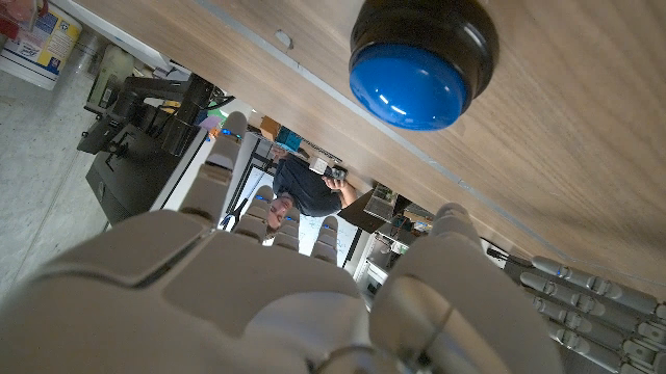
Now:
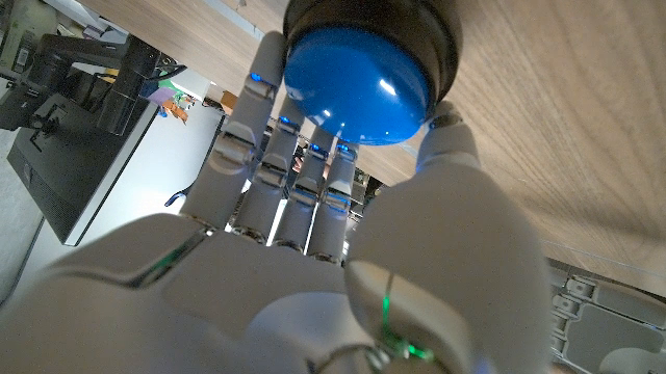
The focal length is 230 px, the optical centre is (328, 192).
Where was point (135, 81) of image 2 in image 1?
[193, 111]
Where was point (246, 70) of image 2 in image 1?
[286, 97]
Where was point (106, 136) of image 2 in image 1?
[167, 157]
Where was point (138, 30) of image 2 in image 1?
[200, 69]
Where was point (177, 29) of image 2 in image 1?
[233, 68]
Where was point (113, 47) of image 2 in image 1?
[178, 84]
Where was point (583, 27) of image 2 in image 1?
[577, 53]
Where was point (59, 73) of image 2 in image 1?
[134, 106]
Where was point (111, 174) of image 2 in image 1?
[167, 189]
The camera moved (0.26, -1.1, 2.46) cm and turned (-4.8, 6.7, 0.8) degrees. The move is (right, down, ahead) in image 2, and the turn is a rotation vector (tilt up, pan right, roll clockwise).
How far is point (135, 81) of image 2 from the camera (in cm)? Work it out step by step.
Same point in image 1: (193, 111)
Lens distortion: small, but non-square pixels can throw off triangulation
Depth ≈ 40.4 cm
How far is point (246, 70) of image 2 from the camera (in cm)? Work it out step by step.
Same point in image 1: (286, 97)
Lens distortion: small, but non-square pixels can throw off triangulation
Depth ≈ 28.2 cm
